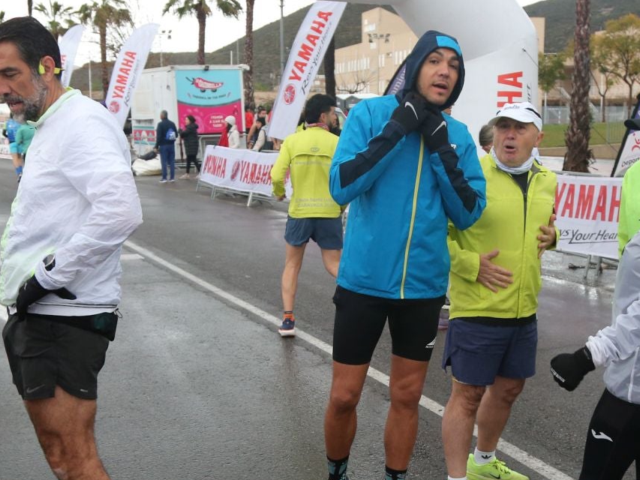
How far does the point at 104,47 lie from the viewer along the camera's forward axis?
183 feet

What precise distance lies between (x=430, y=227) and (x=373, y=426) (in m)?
2.01

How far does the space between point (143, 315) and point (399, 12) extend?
653 cm

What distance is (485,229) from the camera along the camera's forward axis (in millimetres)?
3740

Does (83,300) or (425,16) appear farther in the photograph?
(425,16)

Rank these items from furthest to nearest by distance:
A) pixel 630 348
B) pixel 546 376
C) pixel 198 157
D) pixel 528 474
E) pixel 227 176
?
1. pixel 198 157
2. pixel 227 176
3. pixel 546 376
4. pixel 528 474
5. pixel 630 348

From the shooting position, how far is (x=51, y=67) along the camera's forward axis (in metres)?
3.06

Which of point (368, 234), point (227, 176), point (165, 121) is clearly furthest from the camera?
point (165, 121)

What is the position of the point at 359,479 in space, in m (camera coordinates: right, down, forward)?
(0.21, 1.25, 4.26)

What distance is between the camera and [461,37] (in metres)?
11.6

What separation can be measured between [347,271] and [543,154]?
32578mm

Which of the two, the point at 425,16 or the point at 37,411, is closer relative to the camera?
the point at 37,411

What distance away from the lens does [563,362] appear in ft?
8.19

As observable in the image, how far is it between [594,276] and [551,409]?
499cm

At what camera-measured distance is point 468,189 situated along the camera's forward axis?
348 centimetres

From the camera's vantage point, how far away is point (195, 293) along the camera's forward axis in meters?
9.09

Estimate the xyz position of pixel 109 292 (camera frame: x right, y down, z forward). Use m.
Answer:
(-0.72, 0.18, 2.92)

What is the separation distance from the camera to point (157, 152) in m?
28.2

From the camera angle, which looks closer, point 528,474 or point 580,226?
point 528,474

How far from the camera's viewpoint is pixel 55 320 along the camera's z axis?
284 centimetres

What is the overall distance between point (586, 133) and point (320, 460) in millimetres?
14957

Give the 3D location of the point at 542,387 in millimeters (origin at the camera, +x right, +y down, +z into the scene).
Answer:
(1559, 1035, 5704)

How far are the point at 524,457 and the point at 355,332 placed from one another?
167 cm
